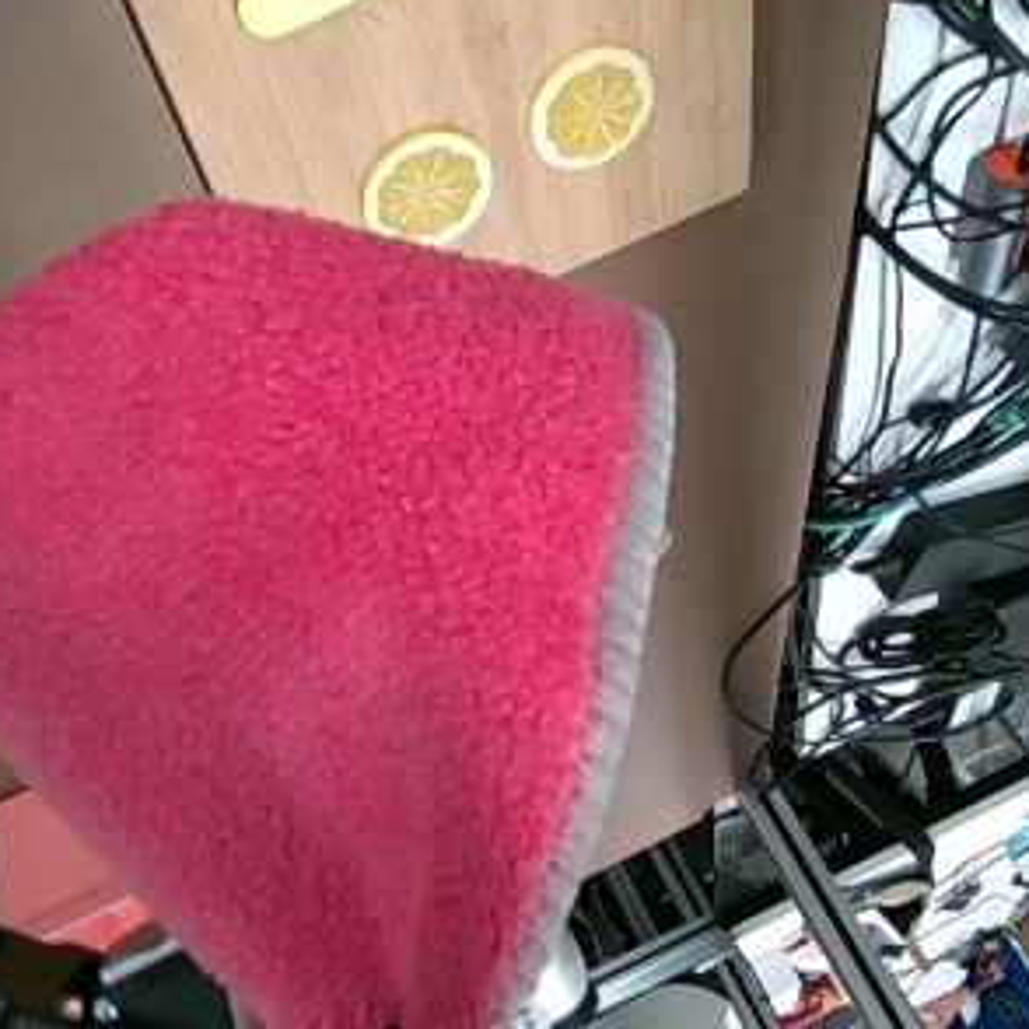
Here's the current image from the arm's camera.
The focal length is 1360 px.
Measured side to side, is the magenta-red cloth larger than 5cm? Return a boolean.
true
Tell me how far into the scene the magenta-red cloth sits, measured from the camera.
about 19.0cm
